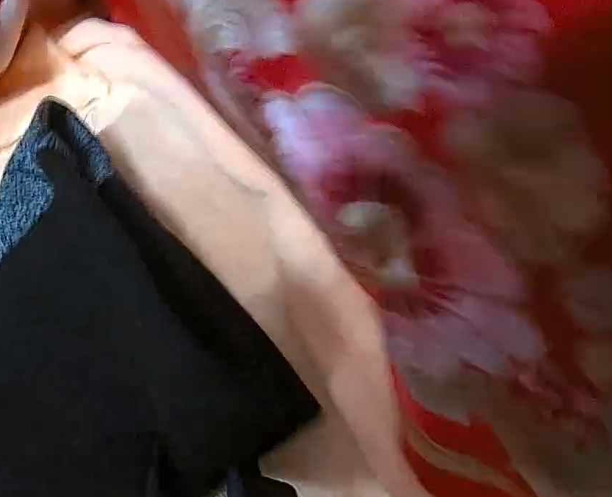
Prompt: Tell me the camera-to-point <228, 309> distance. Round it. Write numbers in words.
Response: eleven centimetres

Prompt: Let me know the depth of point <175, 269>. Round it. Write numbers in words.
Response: eleven centimetres

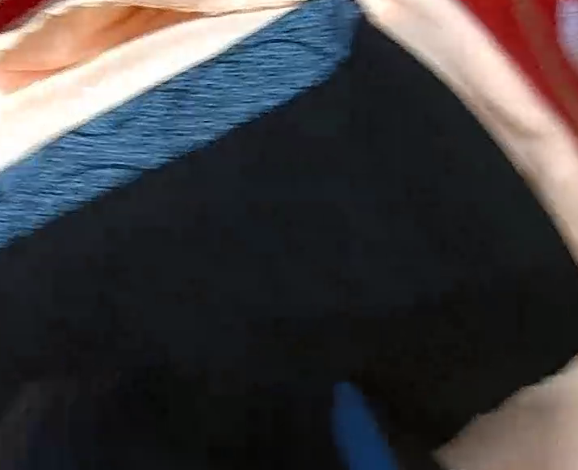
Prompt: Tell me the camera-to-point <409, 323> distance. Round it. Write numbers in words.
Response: eleven centimetres

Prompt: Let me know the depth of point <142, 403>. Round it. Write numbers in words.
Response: twelve centimetres

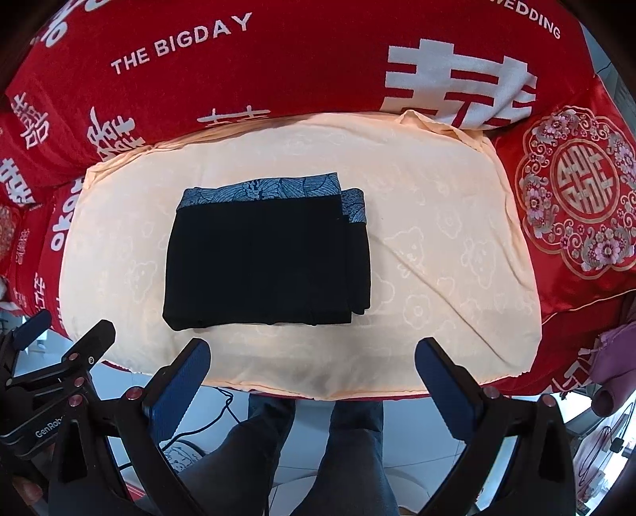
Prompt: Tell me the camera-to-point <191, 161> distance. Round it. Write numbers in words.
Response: forty-two centimetres

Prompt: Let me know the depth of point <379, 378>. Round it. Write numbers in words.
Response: thirty centimetres

